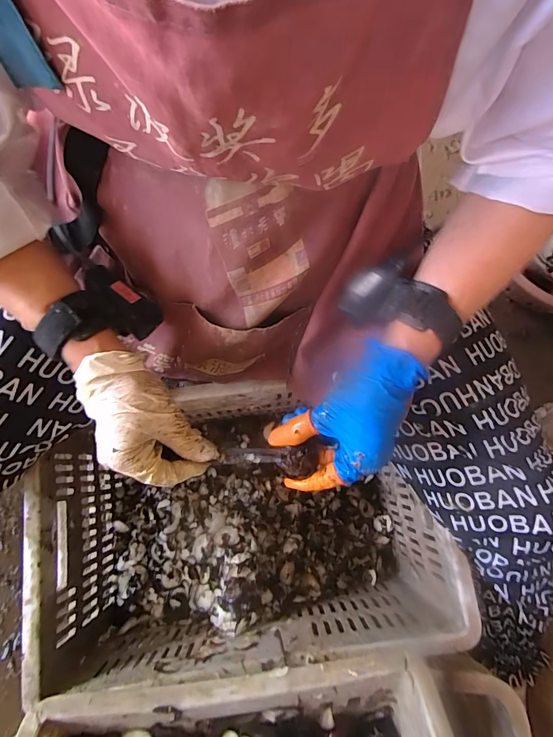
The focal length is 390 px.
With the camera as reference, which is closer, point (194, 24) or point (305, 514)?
point (194, 24)

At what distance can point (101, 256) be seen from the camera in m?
0.38

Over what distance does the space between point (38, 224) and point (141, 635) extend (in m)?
0.52

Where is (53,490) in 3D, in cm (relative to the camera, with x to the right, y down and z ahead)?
(-26.3, 14.4, 46.1)

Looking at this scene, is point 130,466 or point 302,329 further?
point 302,329

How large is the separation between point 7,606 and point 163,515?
336mm

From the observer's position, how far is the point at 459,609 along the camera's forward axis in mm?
424

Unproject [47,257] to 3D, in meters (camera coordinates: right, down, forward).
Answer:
(-0.171, -0.083, 0.291)

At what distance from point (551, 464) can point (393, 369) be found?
0.663 ft

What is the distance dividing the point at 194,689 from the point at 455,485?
29.8cm

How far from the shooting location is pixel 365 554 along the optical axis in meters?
0.61

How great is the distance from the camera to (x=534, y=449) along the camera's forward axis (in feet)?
1.22

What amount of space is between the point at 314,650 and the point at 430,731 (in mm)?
122

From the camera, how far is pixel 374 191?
1.041ft

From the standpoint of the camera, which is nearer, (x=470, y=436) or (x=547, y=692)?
(x=470, y=436)

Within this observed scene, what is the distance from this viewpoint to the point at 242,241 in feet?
0.97

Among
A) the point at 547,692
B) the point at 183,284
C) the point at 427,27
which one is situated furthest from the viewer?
the point at 547,692

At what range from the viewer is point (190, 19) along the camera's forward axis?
0.409 ft

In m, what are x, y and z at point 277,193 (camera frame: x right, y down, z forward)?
(0.001, -0.123, 0.275)

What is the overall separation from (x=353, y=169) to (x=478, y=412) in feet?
0.81

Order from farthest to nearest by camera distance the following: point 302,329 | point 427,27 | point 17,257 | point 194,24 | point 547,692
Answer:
point 547,692
point 302,329
point 17,257
point 427,27
point 194,24

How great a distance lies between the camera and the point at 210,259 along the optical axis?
0.31 m

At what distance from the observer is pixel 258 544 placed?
0.52 m
